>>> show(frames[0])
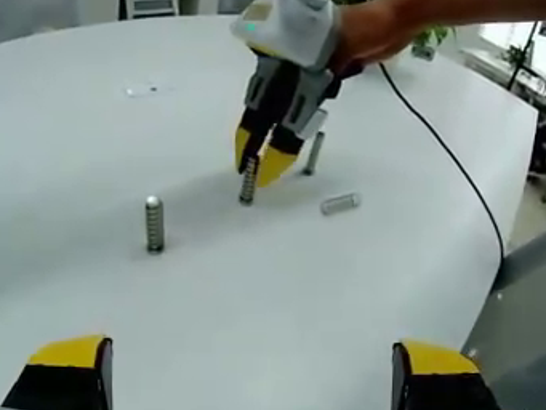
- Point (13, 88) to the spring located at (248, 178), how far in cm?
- Around 51.4cm.
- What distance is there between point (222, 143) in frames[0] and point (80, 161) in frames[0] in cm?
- My estimate is 18.7cm.
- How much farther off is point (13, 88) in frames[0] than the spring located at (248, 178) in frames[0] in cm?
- 12.7cm farther.
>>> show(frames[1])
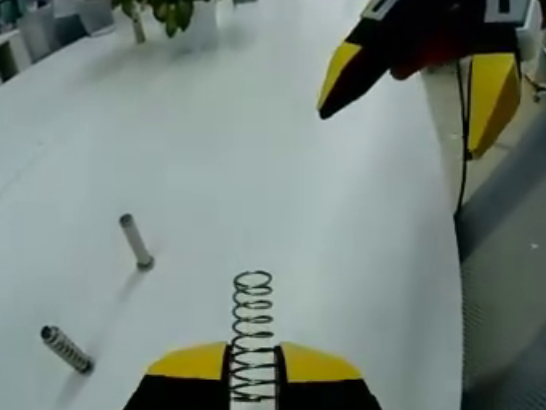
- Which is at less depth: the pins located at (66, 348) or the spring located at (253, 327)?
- The pins sits closer.
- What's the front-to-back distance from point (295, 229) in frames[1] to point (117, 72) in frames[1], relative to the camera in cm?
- Estimated 35.9cm.
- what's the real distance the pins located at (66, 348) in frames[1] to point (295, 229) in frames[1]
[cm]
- Approximately 21.7cm.
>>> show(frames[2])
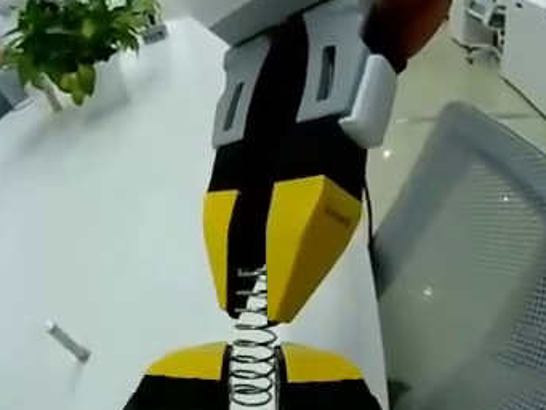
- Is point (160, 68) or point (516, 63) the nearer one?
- Point (160, 68) is the nearer one.
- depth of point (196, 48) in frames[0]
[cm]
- I'd estimate 76.2cm.
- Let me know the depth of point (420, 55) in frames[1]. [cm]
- Around 18.9cm.
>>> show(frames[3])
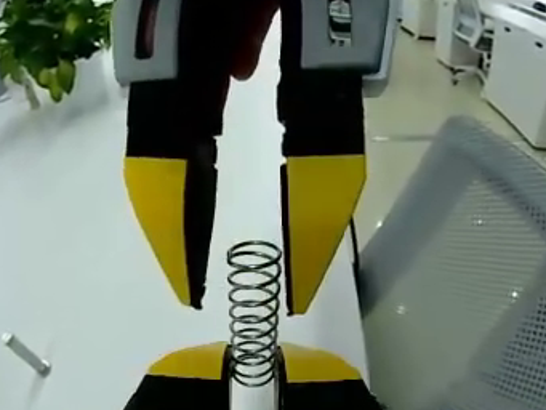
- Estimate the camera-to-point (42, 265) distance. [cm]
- It's roughly 32.1cm from the lens.
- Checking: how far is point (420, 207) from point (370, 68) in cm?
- Just about 19.6cm.
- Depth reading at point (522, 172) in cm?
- The camera is 16.8cm from point (522, 172).
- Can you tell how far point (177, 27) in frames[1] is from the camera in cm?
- Point (177, 27) in frames[1] sits about 64.8cm away.
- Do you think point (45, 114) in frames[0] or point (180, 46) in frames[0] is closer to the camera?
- point (45, 114) in frames[0]
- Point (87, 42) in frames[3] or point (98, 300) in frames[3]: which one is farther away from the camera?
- Point (87, 42) in frames[3].
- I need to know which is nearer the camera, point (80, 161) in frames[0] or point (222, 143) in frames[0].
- Should be point (80, 161) in frames[0].
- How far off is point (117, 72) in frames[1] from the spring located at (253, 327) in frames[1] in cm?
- Close to 67.1cm.
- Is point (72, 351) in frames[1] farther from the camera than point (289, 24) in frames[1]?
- No.
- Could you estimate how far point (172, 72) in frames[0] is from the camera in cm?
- It's about 61.2cm away.
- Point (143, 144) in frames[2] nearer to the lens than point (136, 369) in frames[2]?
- No.
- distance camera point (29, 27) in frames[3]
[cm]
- 48.0cm from the camera.
